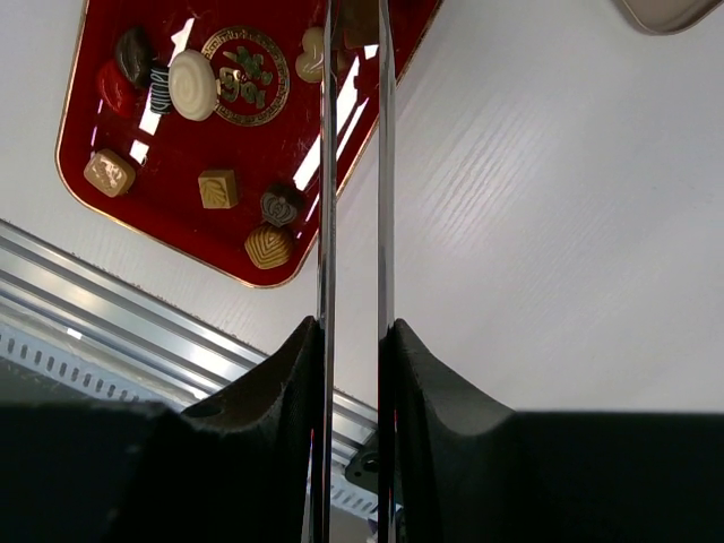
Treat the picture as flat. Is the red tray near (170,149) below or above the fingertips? above
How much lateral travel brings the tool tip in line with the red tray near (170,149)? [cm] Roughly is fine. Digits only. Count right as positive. -12
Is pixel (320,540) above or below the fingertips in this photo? below
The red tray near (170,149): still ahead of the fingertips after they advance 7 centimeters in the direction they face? yes
